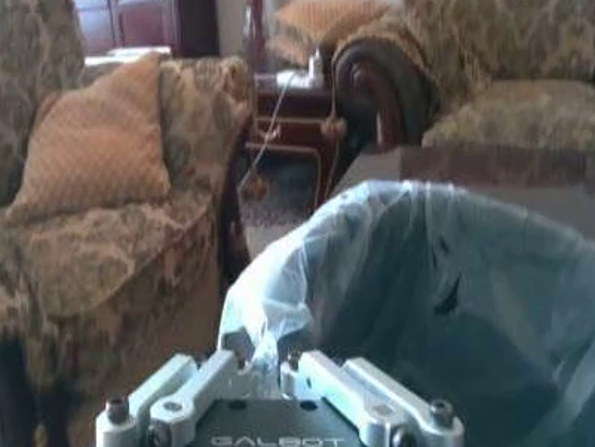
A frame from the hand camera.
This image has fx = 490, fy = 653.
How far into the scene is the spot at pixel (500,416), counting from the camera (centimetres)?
around 25.0 cm

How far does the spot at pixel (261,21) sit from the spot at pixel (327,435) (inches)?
around 101.8 in

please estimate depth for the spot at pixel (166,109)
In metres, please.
around 1.351 m

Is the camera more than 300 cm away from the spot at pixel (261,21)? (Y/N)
N

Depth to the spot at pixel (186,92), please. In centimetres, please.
around 135.6 cm

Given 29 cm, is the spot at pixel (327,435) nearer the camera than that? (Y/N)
Y

